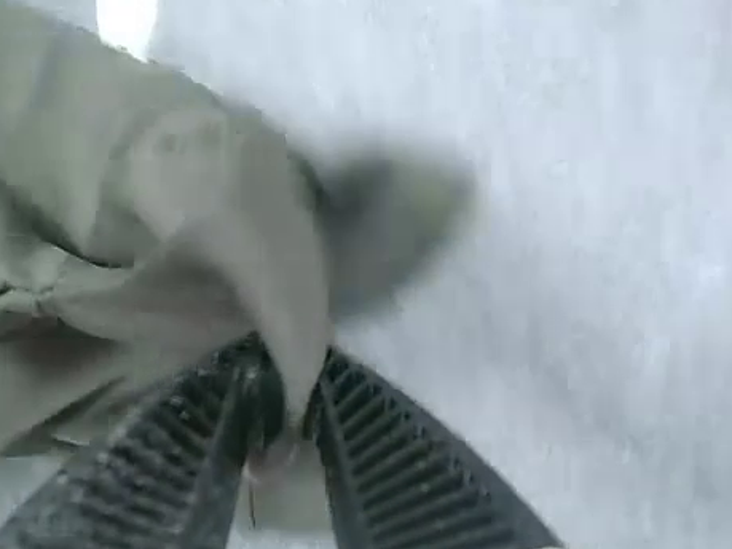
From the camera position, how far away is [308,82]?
31.7 centimetres

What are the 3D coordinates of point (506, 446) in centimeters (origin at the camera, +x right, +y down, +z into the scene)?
(5.8, 7.1, 30.6)

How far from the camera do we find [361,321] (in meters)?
0.305

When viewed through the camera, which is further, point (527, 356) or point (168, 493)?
point (527, 356)

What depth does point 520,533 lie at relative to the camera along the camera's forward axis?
0.088 m

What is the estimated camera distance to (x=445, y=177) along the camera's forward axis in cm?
32.0

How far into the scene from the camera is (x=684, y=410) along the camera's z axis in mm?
320

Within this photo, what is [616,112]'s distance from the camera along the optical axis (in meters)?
0.337

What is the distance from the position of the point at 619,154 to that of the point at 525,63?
0.195 feet

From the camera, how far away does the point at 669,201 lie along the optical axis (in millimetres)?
334

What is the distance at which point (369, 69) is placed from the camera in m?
0.322

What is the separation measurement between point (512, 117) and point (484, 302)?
8.6cm

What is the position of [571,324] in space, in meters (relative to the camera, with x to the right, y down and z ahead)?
(0.088, 0.021, 0.318)

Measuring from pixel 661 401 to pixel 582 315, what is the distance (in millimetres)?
49

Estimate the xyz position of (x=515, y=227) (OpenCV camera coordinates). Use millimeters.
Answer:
(66, -21, 321)

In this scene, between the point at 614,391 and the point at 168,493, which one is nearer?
the point at 168,493

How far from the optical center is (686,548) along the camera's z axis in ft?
1.023

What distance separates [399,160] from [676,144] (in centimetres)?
12.9

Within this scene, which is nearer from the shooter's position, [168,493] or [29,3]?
[168,493]

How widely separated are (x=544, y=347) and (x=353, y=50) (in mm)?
155

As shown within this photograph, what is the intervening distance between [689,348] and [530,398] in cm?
7.5
